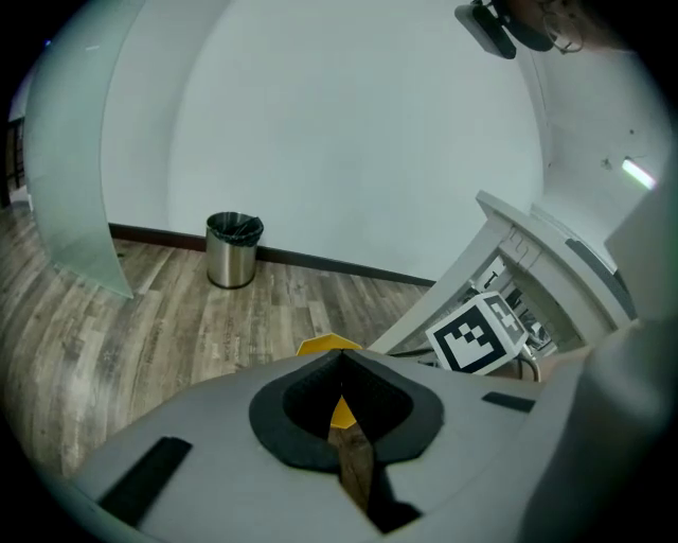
> Say the depth of the point at <338, 287>.
Around 106.2 centimeters
> Report the depth difference of the point at <315, 249> with respect to the point at <322, 361>.
Around 92.7 centimeters
> Please report the distance between the lens and the silver waste bin near <233, 249>.
Around 57.1 centimeters
> Do you think the point at <421, 262> or the can near <326, 343> is closer to the camera?
The can near <326, 343>
> Which has more distance from the camera: the point at <336, 181> or the point at <254, 369>?
The point at <336, 181>
> Estimate, in the real 3D scene, the distance from the point at <362, 266> to the silver waste bin near <233, 249>.
Around 91.6 centimeters
> From this vantage point, how far off is the point at <362, 266>?
Around 125.4 centimeters
